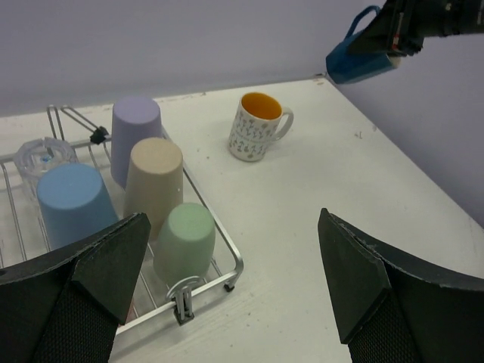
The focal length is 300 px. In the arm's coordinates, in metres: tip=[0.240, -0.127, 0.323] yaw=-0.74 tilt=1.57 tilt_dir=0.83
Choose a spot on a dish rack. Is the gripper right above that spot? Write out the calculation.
Dish rack: pixel (153, 299)
Going straight down, the gripper lands at: (180, 361)
Gap right in the image ≈ -0.048 m
Gap up in the image ≈ 0.075 m
Image right, in the arm's axes = (cos(yaw), sin(yaw)) = (cos(-0.74), sin(-0.74)) = (0.738, -0.674)
Image up, in the arm's axes = (-sin(yaw), cos(yaw)) = (0.674, 0.738)
Move = gap right × image right + gap up × image up = -0.048 × (0.738, -0.674) + 0.075 × (0.674, 0.738) = (0.015, 0.088) m
Target = tip + move = (0.240, -0.127) + (0.015, 0.088) = (0.255, -0.039) m
Distance to move = √(0.015² + 0.088²) = 0.089 m
Lined up (within 0.02 m)? 0.089 ≥ 0.02, so no
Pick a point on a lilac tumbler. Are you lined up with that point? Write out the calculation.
Lilac tumbler: pixel (137, 115)
Going straight down, the gripper lands at: (180, 361)
Gap right in the image ≈ -0.104 m
Gap up in the image ≈ 0.240 m
Image right, in the arm's axes = (cos(yaw), sin(yaw)) = (cos(-0.74), sin(-0.74)) = (0.738, -0.674)
Image up, in the arm's axes = (-sin(yaw), cos(yaw)) = (0.674, 0.738)
Move = gap right × image right + gap up × image up = -0.104 × (0.738, -0.674) + 0.240 × (0.674, 0.738) = (0.085, 0.247) m
Target = tip + move = (0.240, -0.127) + (0.085, 0.247) = (0.325, 0.120) m
Distance to move = √(0.085² + 0.247²) = 0.261 m
Lined up (within 0.02 m)? 0.261 ≥ 0.02, so no
